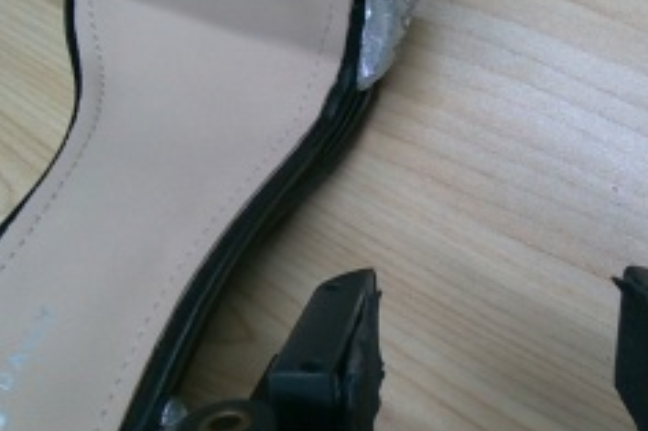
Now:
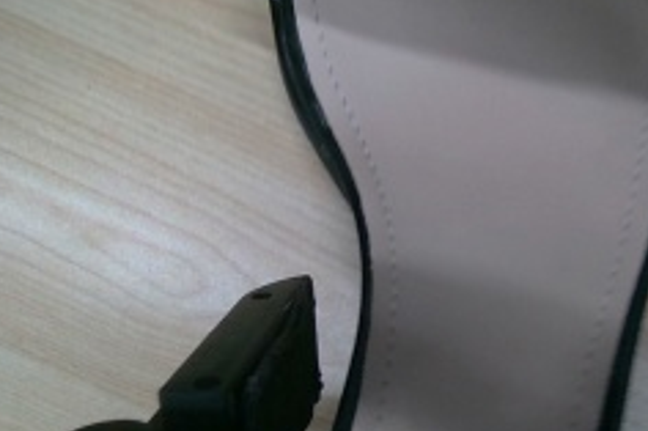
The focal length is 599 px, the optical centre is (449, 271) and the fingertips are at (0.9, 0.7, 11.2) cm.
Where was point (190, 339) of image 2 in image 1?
out of view
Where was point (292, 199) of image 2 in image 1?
[57, 124]
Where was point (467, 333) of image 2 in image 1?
[127, 187]
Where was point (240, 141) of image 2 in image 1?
[30, 77]
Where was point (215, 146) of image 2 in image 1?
[9, 80]
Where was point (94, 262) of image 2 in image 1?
out of view
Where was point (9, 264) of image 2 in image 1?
out of view
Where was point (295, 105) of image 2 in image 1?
[68, 44]
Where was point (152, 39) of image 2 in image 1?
out of view
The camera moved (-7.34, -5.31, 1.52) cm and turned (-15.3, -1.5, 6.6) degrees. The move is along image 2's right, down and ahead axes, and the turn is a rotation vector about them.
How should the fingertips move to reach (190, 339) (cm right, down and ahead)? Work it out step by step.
Same point in image 1: out of view, so can't triangulate
Depth ≈ 14.2 cm
Right of the camera = (x − centre x) × depth / focal length = (190 − 449) × 14.2 / 599 = -6.1 cm
Down from the camera = (y − centre y) × depth / focal length = (339 − 271) × 14.2 / 599 = 1.6 cm
Offset = (right, down, depth) − fingertips = (-6.1, 1.6, 14.2) − (0.9, 0.7, 11.2) = (-7.0, 0.9, 3.0) cm
Is that point where the fingertips would close? no
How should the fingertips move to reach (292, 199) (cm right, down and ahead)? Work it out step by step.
Same point in image 1: (57, 124)
Lens distortion: small
Corrected for the turn = (57, 124) rotated by (15.3, 1.5, -6.6) degrees = (17, -5)
Shift in x = 17 − 292 = -275 px
Pixels from centre = 17 − 449 = -432 px
Depth = (focal length × move right − pixels from centre × move ahead) / shift = (599 × (-7.34) − (-432) × 1.52) / (-275) = (-4396.66 − (-656.64)) / (-275) = -3740.02 / (-275) = 13.6 cm
Right of the camera = (x − centre x) × depth / focal length = (292 − 449) × 13.6 / 599 = -3.6 cm
Down from the camera = (y − centre y) × depth / focal length = (199 − 271) × 13.6 / 599 = -1.6 cm
Offset = (right, down, depth) − fingertips = (-3.6, -1.6, 13.6) − (0.9, 0.7, 11.2) = (-4.5, -2.3, 2.4) cm
Is that point where the fingertips would close? no
